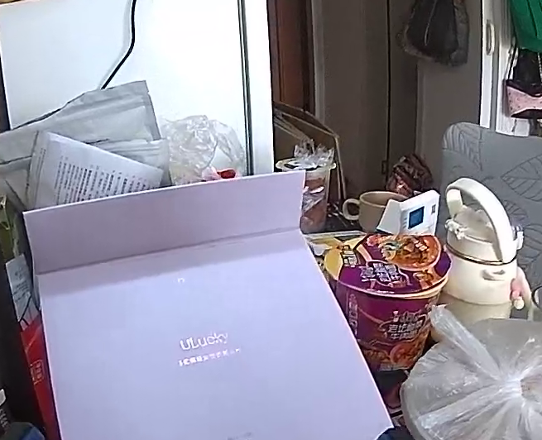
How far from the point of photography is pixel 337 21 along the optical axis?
134.45 inches

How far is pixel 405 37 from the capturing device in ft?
7.264

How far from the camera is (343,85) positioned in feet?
11.502

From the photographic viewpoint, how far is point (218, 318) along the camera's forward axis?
1.202 ft

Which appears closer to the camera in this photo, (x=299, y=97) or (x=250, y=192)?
(x=250, y=192)

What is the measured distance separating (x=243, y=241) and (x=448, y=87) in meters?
2.012

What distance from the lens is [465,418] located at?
314 millimetres

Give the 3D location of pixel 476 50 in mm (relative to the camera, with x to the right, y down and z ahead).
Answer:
(834, -696, 1858)

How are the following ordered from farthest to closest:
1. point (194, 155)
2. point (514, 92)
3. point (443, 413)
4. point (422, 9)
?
point (422, 9)
point (514, 92)
point (194, 155)
point (443, 413)

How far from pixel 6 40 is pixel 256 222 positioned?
0.693 metres

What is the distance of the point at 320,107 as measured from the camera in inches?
151.37

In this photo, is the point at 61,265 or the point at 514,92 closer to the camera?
the point at 61,265

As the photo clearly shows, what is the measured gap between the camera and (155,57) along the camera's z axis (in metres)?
0.889

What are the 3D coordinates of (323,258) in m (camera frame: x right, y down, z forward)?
(0.058, 0.041, 0.553)

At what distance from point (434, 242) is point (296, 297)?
0.218 metres

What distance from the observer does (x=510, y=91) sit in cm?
177.0

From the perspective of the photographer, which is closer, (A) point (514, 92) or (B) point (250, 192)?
(B) point (250, 192)

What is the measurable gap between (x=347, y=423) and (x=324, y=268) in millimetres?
214

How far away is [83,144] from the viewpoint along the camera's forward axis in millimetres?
475

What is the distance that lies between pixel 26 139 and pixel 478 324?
48.0 centimetres

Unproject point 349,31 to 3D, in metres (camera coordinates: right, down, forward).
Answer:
(0.551, -1.275, 3.249)

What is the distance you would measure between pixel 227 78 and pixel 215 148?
31.7 centimetres

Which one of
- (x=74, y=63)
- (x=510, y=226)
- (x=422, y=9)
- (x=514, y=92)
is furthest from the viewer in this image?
(x=422, y=9)
